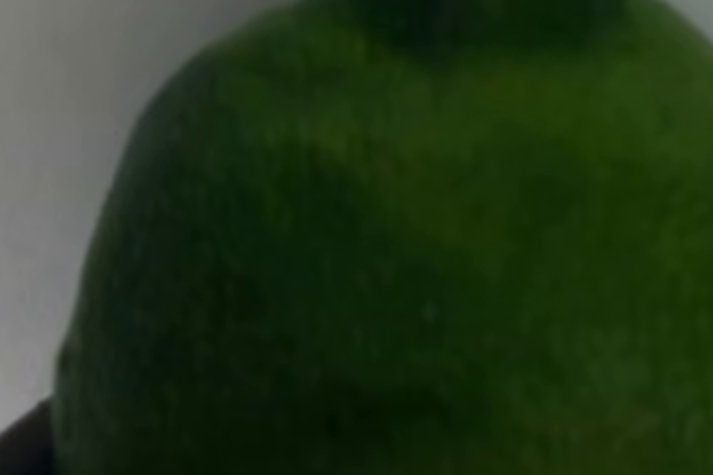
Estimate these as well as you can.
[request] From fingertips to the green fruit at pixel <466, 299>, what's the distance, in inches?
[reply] About 1.9 inches.
